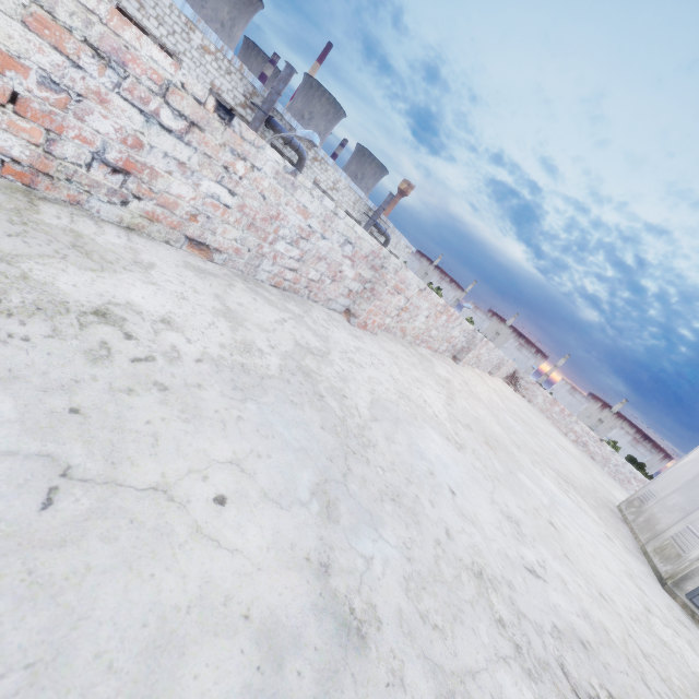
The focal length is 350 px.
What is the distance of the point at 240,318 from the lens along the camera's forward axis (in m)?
1.95

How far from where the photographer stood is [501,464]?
11.0ft

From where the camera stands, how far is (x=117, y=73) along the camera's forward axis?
1.43m

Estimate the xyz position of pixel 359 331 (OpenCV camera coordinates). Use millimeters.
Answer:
(109, -189, 3674)

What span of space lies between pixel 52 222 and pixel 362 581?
5.92 feet

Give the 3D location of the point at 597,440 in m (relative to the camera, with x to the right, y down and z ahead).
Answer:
(9.45, 3.47, 13.30)

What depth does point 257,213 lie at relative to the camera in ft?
7.43

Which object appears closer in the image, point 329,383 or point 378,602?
point 378,602

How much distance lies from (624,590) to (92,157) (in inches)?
182

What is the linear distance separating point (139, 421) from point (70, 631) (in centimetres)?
50

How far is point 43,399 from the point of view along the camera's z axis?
0.84m

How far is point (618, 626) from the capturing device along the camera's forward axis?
2.19m

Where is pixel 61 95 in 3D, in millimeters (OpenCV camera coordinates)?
(-1135, -1002, 1379)

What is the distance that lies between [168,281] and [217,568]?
1369mm

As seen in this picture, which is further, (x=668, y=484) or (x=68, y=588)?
(x=668, y=484)

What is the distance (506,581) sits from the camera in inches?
65.7

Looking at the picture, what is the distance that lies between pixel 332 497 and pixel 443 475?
1121mm

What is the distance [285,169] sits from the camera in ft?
7.13

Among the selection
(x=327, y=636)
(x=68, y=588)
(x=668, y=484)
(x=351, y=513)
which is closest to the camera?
(x=68, y=588)

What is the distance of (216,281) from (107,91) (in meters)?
0.96

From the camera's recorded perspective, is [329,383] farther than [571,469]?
No

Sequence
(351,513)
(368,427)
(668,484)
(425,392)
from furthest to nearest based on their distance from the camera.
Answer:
1. (668,484)
2. (425,392)
3. (368,427)
4. (351,513)

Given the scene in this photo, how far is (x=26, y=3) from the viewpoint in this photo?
118cm
